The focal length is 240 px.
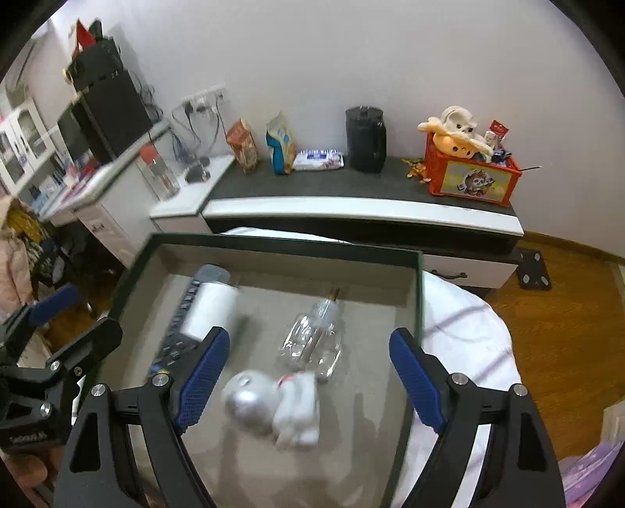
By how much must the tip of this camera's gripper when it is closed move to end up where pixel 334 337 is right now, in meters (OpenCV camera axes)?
(0.020, 0.021, 0.063)

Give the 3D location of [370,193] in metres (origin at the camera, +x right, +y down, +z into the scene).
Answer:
(0.207, -0.247, 0.753)

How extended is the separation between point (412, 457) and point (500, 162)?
34.28 inches

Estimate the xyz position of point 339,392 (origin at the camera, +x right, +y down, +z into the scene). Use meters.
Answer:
(0.024, 0.095, 0.167)

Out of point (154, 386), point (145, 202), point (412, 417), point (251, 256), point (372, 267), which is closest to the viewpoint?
point (154, 386)

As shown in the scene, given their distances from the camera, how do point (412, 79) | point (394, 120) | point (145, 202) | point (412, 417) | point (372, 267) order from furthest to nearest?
1. point (145, 202)
2. point (394, 120)
3. point (412, 79)
4. point (372, 267)
5. point (412, 417)

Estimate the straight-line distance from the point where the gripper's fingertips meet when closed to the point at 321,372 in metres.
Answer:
0.068

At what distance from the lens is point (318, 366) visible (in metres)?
0.181

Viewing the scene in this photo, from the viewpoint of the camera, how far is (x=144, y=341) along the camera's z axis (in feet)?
0.718

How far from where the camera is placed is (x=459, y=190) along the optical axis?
2.176ft

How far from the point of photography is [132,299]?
0.701ft

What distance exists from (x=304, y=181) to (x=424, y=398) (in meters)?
0.850

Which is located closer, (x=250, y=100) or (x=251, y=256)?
(x=251, y=256)

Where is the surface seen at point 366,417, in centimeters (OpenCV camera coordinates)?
(4.4, 11.2, 15.2)

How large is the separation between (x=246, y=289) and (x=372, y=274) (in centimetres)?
12.3

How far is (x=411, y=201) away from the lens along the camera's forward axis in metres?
0.704

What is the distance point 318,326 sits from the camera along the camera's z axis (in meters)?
0.178

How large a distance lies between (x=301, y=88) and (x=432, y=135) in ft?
1.615

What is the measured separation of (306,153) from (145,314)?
2.866 feet

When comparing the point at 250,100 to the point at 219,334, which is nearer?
the point at 219,334

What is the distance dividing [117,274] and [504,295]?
2.328 metres

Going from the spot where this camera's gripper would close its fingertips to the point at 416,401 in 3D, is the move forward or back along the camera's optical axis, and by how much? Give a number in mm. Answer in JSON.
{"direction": "back", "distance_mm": 53}

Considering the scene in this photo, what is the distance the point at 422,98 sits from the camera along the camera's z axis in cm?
62.8

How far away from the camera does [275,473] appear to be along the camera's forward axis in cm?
13.4

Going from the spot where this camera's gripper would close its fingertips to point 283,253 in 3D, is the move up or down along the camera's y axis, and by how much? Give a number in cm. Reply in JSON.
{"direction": "up", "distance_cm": 4.9}

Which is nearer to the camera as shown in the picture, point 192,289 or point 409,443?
point 409,443

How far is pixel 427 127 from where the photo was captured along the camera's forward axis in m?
0.569
